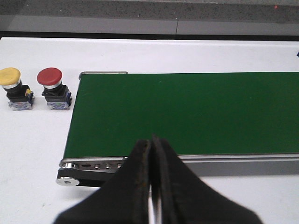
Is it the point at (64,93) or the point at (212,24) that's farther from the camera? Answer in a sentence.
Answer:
Of the point at (64,93) and the point at (212,24), the more distant from the viewpoint is the point at (212,24).
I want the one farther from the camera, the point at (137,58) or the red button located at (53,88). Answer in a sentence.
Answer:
When the point at (137,58) and the red button located at (53,88) are compared by camera distance, the farther is the point at (137,58).
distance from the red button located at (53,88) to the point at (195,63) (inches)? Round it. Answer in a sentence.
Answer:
The distance of the red button located at (53,88) from the point at (195,63) is about 12 inches.
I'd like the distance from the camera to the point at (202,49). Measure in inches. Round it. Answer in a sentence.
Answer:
The point at (202,49) appears at a camera distance of 21 inches.
